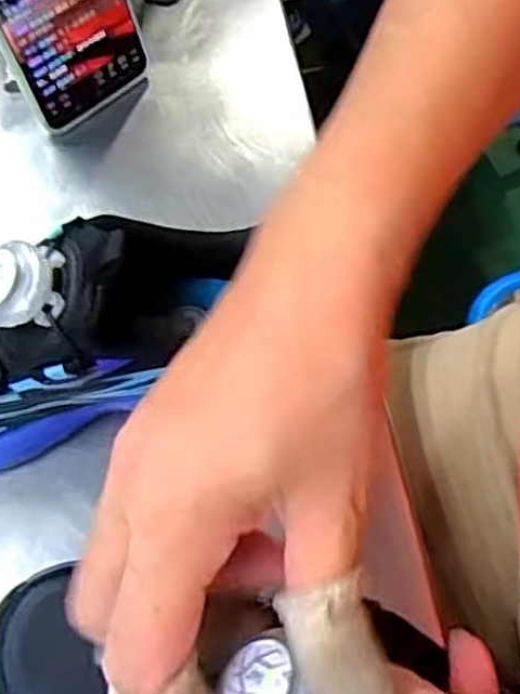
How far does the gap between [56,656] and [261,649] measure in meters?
0.092

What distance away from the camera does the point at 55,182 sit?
42.2cm

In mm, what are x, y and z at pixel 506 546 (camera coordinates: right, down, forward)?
(116, 92, 377)

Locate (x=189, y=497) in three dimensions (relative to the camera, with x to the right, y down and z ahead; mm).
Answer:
(-17, 35, 197)

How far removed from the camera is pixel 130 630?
8.01 inches

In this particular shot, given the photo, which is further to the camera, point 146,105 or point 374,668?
point 146,105

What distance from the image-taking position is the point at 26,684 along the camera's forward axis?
28.5 cm

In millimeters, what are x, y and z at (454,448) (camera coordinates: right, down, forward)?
(97, 49, 392)

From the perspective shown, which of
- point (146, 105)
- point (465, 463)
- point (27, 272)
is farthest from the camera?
point (146, 105)

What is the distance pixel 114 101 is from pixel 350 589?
328mm

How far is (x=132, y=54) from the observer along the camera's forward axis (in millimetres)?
437

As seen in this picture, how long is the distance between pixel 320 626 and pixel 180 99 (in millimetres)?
339

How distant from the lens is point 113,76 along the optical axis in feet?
1.431

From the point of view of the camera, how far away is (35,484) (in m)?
0.354

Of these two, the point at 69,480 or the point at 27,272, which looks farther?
the point at 69,480

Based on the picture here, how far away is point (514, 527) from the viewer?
1.228 feet

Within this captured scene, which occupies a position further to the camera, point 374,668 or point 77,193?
point 77,193

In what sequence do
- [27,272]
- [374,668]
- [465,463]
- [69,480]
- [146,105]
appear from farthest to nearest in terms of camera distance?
[146,105], [465,463], [69,480], [27,272], [374,668]

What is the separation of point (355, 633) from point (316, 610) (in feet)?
0.039

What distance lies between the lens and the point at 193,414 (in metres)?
0.207

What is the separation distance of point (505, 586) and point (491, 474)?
5.2 centimetres

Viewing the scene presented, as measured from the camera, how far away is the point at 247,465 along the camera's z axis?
0.648ft

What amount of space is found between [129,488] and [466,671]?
0.387ft
